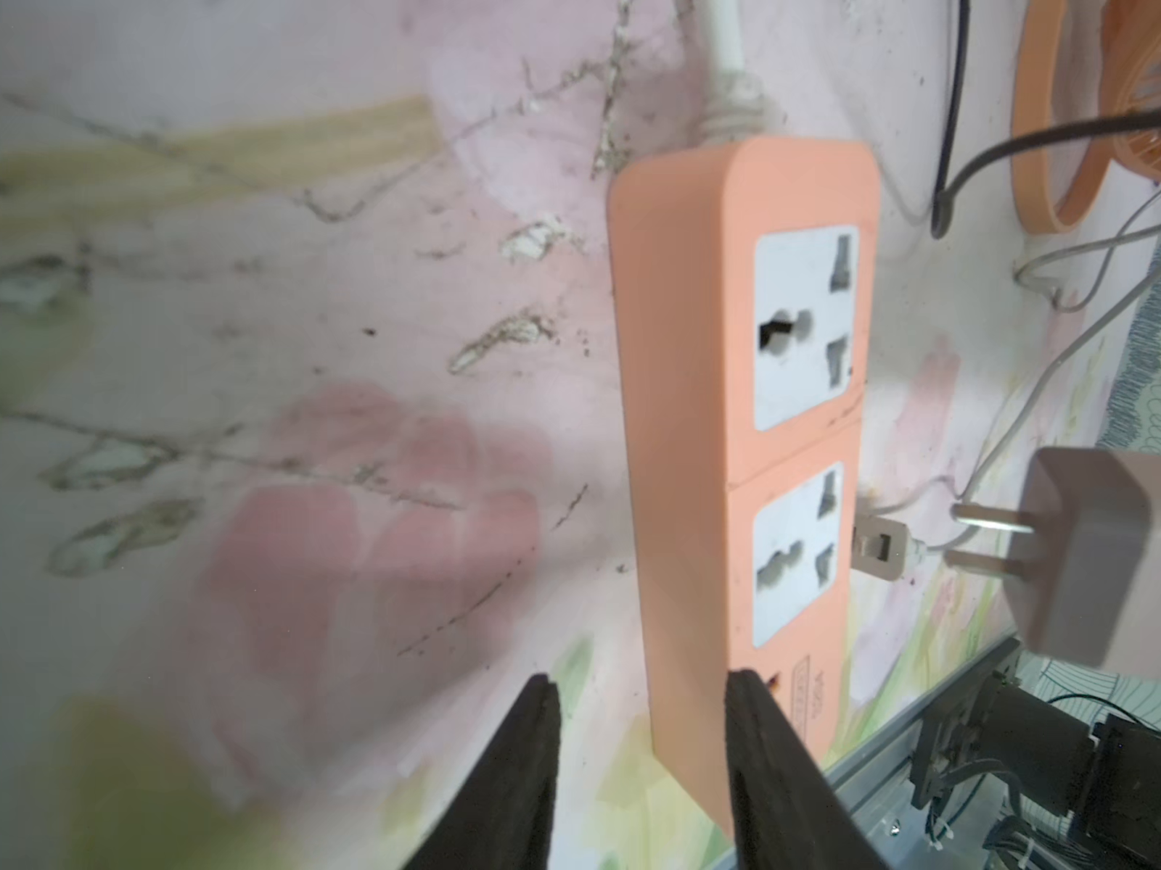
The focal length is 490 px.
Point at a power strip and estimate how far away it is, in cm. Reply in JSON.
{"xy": [680, 392], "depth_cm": 9.4}
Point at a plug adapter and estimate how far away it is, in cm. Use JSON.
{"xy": [1133, 559], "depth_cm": 9.3}
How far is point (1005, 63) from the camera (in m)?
0.192
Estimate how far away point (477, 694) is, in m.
0.104
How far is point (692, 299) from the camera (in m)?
0.085
